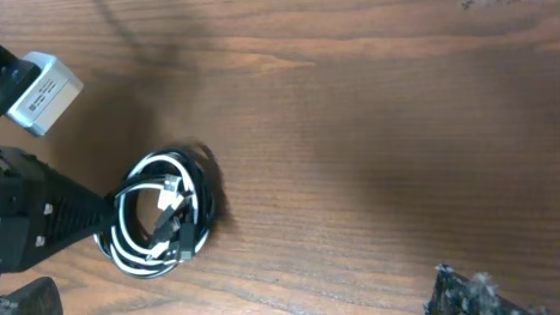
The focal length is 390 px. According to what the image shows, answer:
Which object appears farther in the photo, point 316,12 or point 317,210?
point 316,12

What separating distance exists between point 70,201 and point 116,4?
0.734 ft

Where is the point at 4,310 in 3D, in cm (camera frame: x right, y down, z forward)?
(-5.5, 3.0, 7.0)

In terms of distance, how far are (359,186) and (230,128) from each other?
10.4 centimetres

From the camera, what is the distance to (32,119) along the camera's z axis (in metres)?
0.204

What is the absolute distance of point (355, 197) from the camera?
25.6cm

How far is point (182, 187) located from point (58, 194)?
0.264 feet

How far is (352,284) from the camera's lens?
9.39 inches

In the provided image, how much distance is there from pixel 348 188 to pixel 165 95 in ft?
0.552

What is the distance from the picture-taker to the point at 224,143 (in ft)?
0.954

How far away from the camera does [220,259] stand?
10.29 inches

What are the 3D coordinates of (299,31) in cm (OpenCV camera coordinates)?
(1.4, -9.7, 30.8)

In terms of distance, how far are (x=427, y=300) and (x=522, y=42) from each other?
17.3 cm

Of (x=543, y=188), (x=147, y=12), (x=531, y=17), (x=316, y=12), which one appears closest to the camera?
(x=543, y=188)

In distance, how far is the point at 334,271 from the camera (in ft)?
0.798

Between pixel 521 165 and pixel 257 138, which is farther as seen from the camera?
pixel 257 138

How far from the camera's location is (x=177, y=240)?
25.3 centimetres

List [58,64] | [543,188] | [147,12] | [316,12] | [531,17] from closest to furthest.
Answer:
1. [58,64]
2. [543,188]
3. [531,17]
4. [316,12]
5. [147,12]

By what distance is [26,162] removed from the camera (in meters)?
0.218

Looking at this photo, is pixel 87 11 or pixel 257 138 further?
pixel 87 11

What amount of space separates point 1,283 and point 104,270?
0.336ft

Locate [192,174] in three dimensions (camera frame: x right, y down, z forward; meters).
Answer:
(-0.062, 0.012, 0.269)

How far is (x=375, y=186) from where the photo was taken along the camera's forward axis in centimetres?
25.6
